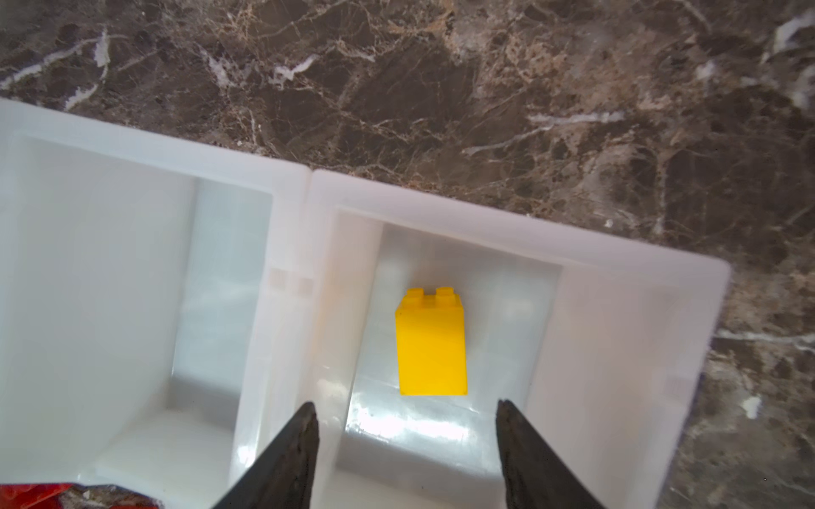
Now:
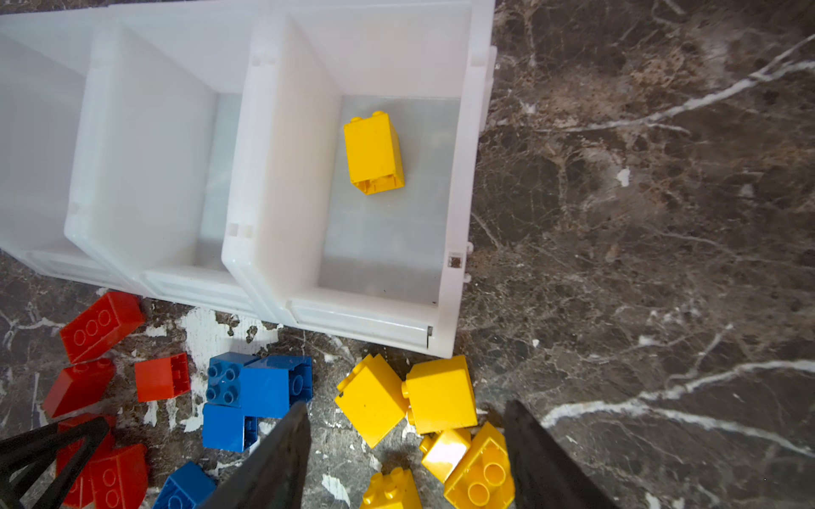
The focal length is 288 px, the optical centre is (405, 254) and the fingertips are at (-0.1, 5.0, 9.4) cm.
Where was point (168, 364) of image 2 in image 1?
out of view
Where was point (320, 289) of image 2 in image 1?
[339, 473]
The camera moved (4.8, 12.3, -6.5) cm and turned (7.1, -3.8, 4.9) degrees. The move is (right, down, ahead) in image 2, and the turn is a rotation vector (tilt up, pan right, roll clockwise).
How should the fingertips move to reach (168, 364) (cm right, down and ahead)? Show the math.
Same point in image 1: out of view, so can't triangulate
Depth by eye ≈ 24.0 cm
Right of the camera ≈ -19.9 cm
Down from the camera ≈ 8.6 cm
Offset = (right, down, depth) − fingertips = (-19.9, 8.6, 24.0) − (-0.1, 5.0, 9.4) = (-19.8, 3.6, 14.6) cm
Would the fingertips close on that exact spot? no
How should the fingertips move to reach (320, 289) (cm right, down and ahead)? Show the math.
Same point in image 1: (339, 473)
Lens distortion: small
Corrected for the turn = (339, 473) rotated by (-7.1, 3.8, -4.9) degrees = (375, 537)
Parallax in y = 537 − 289 = 248 px
Pixels from centre = 537 − 254 = 283 px
Depth = (focal length × move down − pixels from centre × move ahead) / parallax = (288 × 12.3 − 283 × (-6.5)) / 248 = (3542.4 − (-1839.5)) / 248 = 5381.9 / 248 = 21.7 cm
Right of the camera ≈ -6.4 cm
Down from the camera ≈ 2.4 cm
Offset = (right, down, depth) − fingertips = (-6.4, 2.4, 21.7) − (-0.1, 5.0, 9.4) = (-6.3, -2.6, 12.3) cm
Would the fingertips close on that exact spot? no
